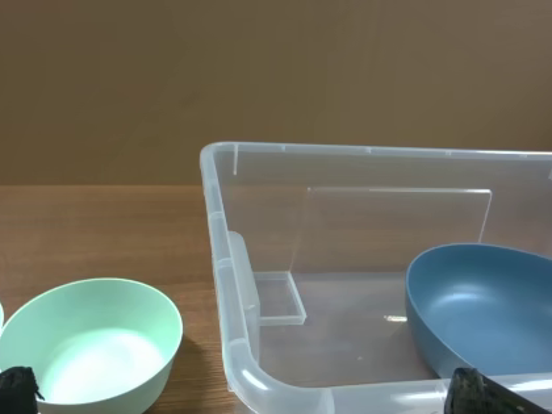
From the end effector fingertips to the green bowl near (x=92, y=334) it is 0.275m.
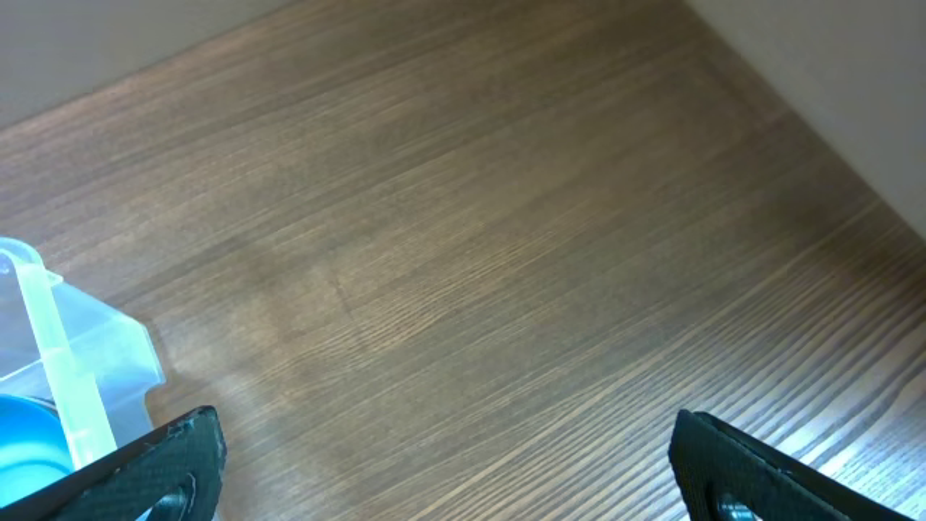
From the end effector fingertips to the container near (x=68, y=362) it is 0.271m.
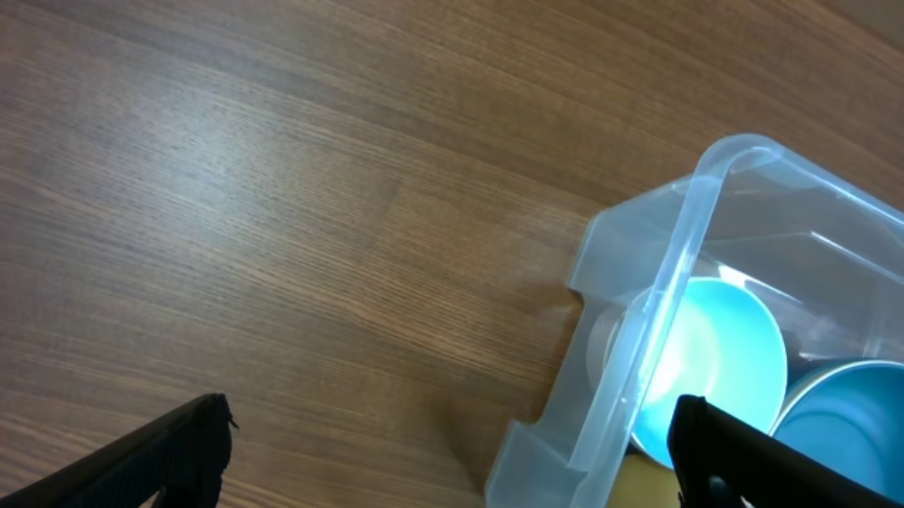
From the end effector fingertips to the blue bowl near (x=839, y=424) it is 0.399m.
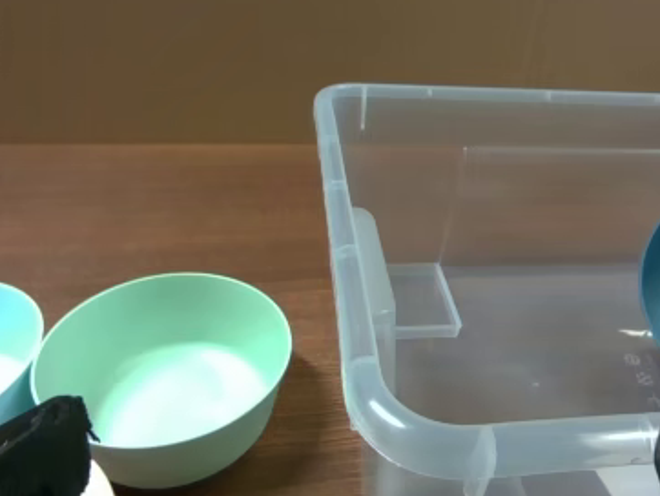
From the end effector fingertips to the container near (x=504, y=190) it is 0.327m.
